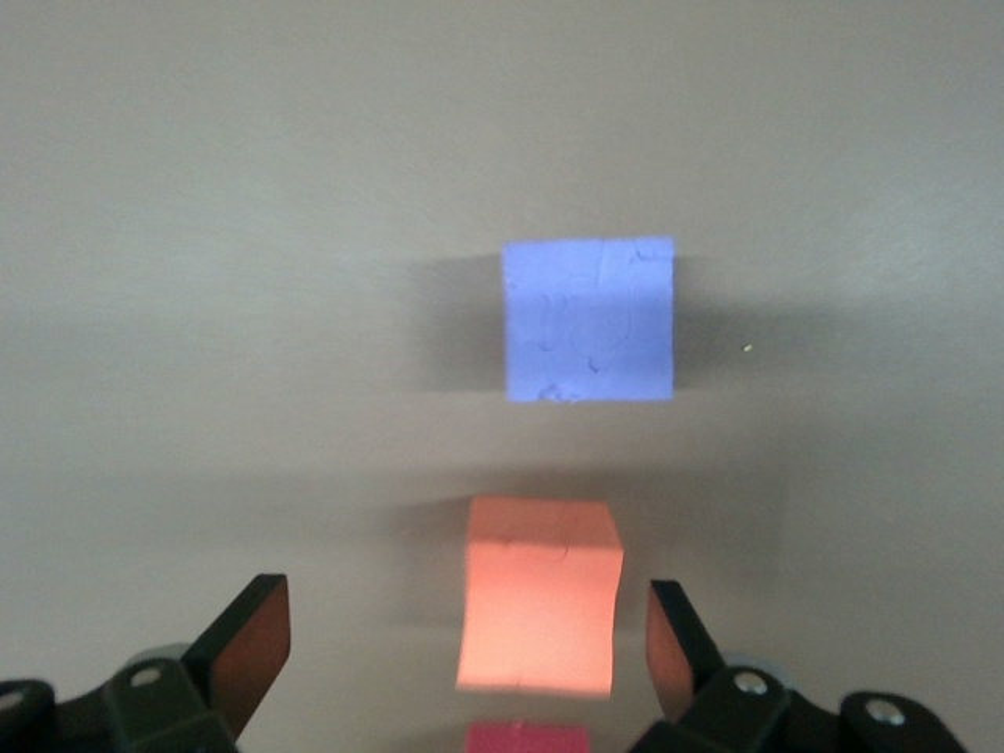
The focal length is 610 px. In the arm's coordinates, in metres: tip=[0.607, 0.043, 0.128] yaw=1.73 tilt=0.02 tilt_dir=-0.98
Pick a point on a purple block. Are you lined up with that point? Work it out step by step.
Purple block: at (587, 301)
Where the gripper would land: (491, 486)
Error right in the picture ≈ 0.040 m
Error up in the picture ≈ 0.086 m
Picture right, in the arm's axes = (cos(yaw), sin(yaw)) = (cos(1.73), sin(1.73)) = (-0.159, 0.987)
Picture up, in the arm's axes = (-sin(yaw), cos(yaw)) = (-0.987, -0.159)
Move = error right × picture right + error up × picture up = 0.040 × (-0.159, 0.987) + 0.086 × (-0.987, -0.159) = (-0.091, 0.026) m
Target = tip + move = (0.607, 0.043) + (-0.091, 0.026) = (0.516, 0.069) m
Length of the move = √((-0.091)² + 0.026²) = 0.095 m
Lined up (within 0.02 m)? 0.095 ≥ 0.02, so no
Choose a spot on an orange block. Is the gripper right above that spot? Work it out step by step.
Orange block: at (545, 557)
Where the gripper would land: (491, 486)
Error right in the picture ≈ 0.023 m
Error up in the picture ≈ -0.012 m
Picture right, in the arm's axes = (cos(yaw), sin(yaw)) = (cos(1.73), sin(1.73)) = (-0.159, 0.987)
Picture up, in the arm's axes = (-sin(yaw), cos(yaw)) = (-0.987, -0.159)
Move = error right × picture right + error up × picture up = 0.023 × (-0.159, 0.987) + (-0.012) × (-0.987, -0.159) = (0.008, 0.025) m
Target = tip + move = (0.607, 0.043) + (0.008, 0.025) = (0.615, 0.068) m
Length of the move = √(0.008² + 0.025²) = 0.026 m
Lined up (within 0.02 m)? 0.026 ≥ 0.02, so no
